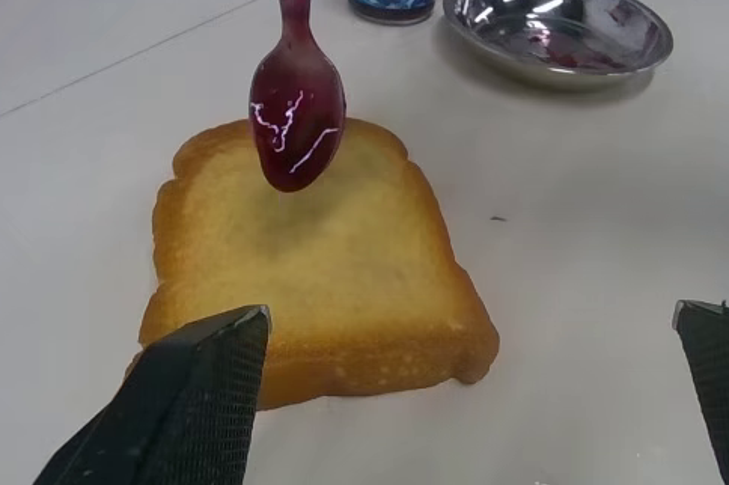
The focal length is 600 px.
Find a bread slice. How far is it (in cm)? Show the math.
Location: (314, 259)
Edges: (157, 277), (450, 239)
Size in the image = √((450 − 157)² + (277 − 239)²) = 295 px
Real size ≈ 10.2 cm
Distance = focal length × real size / size in the image = 600 × 10.2 / 295 = 20.7 cm
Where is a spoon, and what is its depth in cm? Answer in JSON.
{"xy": [294, 88], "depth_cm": 16.4}
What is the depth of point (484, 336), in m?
0.19
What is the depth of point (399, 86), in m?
0.33
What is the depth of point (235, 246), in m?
0.21
